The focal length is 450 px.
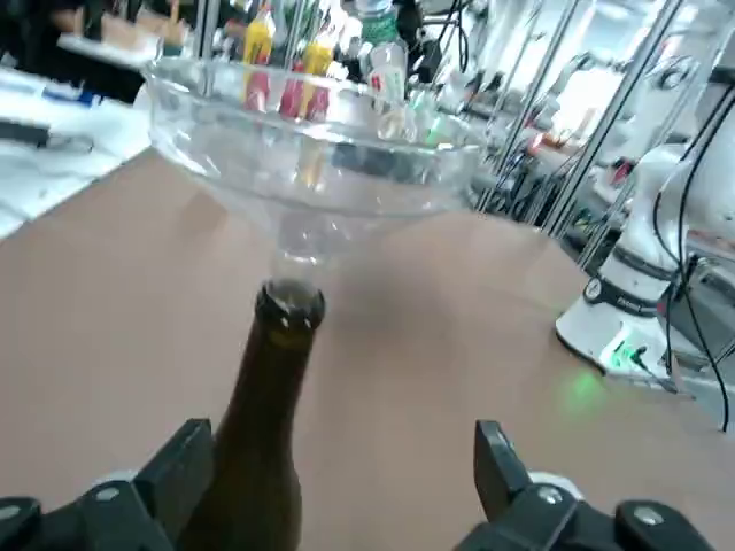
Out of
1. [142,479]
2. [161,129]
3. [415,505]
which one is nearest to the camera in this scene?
[142,479]

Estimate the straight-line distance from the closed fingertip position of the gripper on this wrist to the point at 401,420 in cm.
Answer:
41.4

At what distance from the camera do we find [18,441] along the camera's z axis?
385mm

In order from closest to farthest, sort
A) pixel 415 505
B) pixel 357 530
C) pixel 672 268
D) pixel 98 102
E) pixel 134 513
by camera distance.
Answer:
1. pixel 134 513
2. pixel 357 530
3. pixel 415 505
4. pixel 672 268
5. pixel 98 102

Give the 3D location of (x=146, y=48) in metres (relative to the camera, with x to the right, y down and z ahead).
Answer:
(-0.985, -1.030, 1.949)

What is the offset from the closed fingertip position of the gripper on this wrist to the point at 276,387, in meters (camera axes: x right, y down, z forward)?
(-0.033, -0.004, 0.041)

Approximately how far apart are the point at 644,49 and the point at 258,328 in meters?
1.567

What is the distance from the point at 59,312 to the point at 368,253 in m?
0.549

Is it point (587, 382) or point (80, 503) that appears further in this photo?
point (587, 382)

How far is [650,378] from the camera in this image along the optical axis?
815 mm

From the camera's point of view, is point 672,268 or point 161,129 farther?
point 672,268

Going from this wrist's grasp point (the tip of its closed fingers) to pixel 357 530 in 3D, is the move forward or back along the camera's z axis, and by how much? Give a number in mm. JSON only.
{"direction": "forward", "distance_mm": 257}

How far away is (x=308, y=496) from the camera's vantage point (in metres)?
0.426

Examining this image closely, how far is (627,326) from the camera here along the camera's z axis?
789 millimetres

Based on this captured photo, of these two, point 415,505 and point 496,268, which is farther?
point 496,268

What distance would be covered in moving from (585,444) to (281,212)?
0.625 meters

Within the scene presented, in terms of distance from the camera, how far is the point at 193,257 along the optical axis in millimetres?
712

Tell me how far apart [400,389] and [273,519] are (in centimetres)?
38.4

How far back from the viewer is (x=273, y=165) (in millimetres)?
139

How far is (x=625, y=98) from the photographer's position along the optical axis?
1.348 meters

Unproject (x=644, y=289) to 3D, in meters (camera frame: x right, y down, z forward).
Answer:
(0.476, 0.014, 0.765)

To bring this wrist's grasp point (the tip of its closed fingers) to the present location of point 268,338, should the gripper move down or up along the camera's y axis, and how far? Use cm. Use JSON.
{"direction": "up", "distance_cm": 2.7}

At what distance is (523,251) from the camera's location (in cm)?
123.1

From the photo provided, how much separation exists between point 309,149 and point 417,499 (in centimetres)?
42.6

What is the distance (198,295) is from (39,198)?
0.342 meters

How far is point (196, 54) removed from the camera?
1.172 meters

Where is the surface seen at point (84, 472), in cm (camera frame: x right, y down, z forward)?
(-24.6, 16.4, 38.0)
